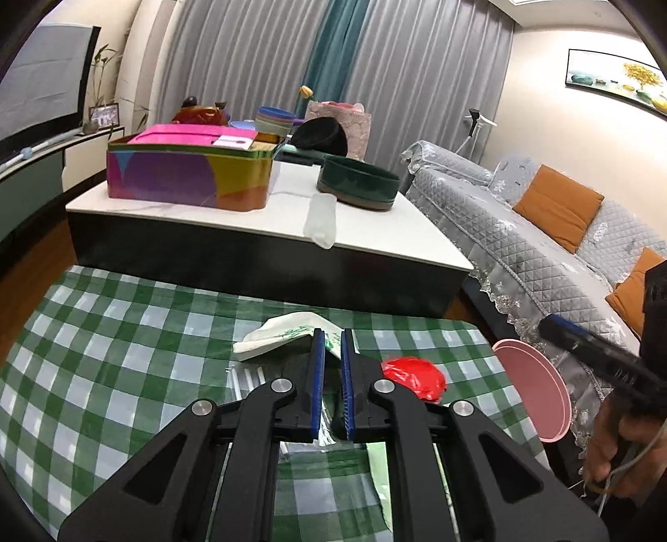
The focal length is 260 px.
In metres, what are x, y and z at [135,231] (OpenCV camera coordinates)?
(-0.237, -0.048, 0.237)

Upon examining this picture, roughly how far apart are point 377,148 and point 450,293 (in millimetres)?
1935

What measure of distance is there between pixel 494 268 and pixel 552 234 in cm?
60.1

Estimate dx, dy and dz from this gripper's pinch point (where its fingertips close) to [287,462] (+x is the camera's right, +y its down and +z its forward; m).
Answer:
(-0.037, 0.122, 0.035)

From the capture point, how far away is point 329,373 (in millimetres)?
255

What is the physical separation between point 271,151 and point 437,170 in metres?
1.570

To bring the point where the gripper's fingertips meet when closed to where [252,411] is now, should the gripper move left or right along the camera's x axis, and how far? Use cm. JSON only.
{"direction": "left", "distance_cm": 2.4}

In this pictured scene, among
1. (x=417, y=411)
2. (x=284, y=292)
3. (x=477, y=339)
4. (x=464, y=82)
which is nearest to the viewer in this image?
(x=417, y=411)

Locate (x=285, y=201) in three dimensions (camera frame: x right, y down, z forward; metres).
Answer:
(-0.067, -0.097, 0.345)

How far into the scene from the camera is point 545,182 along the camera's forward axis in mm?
1068

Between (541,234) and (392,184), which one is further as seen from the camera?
(541,234)

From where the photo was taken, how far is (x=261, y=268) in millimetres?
287

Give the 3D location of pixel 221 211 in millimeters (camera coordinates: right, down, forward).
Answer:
(-130, -70, 274)

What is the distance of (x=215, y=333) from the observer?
25.5 cm

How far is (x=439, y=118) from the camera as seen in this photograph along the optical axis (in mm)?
1822

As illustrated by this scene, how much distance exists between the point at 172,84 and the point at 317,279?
7.319ft

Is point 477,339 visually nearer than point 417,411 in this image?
No

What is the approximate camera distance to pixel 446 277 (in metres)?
0.328

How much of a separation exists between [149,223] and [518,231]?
3.405ft

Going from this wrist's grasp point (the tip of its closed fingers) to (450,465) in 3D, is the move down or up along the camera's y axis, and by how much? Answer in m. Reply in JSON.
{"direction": "down", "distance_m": 0.021}

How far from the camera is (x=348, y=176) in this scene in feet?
1.245

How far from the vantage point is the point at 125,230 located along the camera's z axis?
23.3 cm

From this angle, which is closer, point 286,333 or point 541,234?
point 286,333

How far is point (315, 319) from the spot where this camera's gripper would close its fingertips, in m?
0.142

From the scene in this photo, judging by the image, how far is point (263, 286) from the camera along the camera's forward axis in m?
0.302

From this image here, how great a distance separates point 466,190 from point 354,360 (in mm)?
1374

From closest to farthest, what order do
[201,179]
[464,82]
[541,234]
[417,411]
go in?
[417,411], [201,179], [541,234], [464,82]
